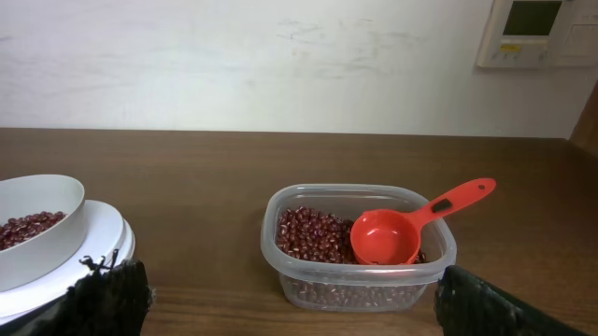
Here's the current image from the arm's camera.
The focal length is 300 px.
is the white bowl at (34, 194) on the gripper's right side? no
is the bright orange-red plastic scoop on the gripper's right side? yes
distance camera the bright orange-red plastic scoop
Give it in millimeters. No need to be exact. Estimated at 288 mm.
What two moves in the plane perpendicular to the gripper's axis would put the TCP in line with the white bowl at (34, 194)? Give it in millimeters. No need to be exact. It's 271 mm to the left and 83 mm down in the gripper's frame.
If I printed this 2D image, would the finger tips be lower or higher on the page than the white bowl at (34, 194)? The finger tips are lower in the 2D image.
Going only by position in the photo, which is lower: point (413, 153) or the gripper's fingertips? The gripper's fingertips are lower in the photo.
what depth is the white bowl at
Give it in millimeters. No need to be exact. Approximately 309 mm.
